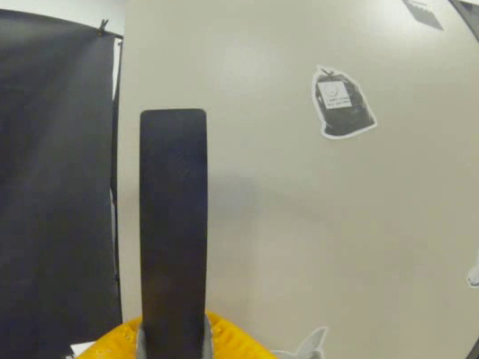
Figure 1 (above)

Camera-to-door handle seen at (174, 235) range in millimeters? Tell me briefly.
About 116 millimeters.
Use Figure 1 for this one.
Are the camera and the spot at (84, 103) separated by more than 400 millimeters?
Yes
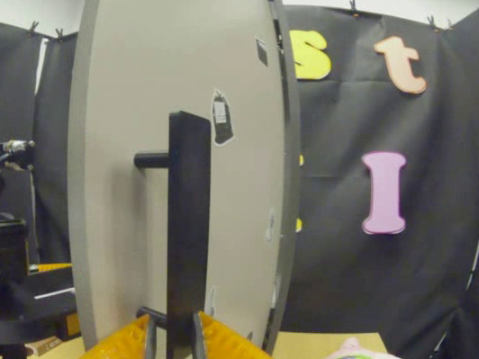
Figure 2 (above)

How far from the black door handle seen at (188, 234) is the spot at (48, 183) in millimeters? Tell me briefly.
Roughly 1050 millimeters in a straight line.
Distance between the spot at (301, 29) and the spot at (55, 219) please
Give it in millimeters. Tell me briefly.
1231 millimeters or so.
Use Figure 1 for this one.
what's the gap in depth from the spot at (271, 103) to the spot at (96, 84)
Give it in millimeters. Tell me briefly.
806 millimeters, approximately.
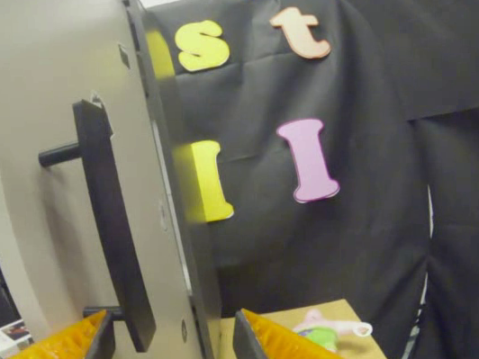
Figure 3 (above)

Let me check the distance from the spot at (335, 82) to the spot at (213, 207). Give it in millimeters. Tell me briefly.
Close to 627 millimeters.
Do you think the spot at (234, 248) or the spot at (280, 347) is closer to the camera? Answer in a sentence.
The nearer one is the spot at (280, 347).
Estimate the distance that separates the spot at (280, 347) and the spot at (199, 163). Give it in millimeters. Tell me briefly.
Just about 829 millimeters.
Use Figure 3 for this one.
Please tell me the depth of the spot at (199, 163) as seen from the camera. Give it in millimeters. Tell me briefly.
Close to 906 millimeters.
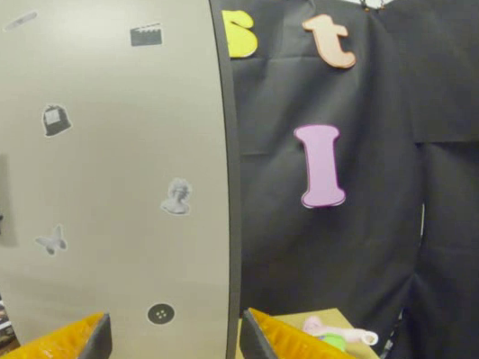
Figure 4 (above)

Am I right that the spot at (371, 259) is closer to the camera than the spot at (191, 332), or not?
No
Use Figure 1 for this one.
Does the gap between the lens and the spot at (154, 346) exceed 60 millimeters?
Yes
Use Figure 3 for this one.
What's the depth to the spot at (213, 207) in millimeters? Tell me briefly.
899 millimeters or so.
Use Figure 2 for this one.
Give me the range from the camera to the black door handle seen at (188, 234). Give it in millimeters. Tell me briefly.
About 122 millimeters from the camera.
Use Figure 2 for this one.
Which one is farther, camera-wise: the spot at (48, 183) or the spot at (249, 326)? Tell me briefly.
Looks like the spot at (48, 183).
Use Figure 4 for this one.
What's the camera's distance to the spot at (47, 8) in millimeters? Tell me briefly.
Somewhere near 264 millimeters.
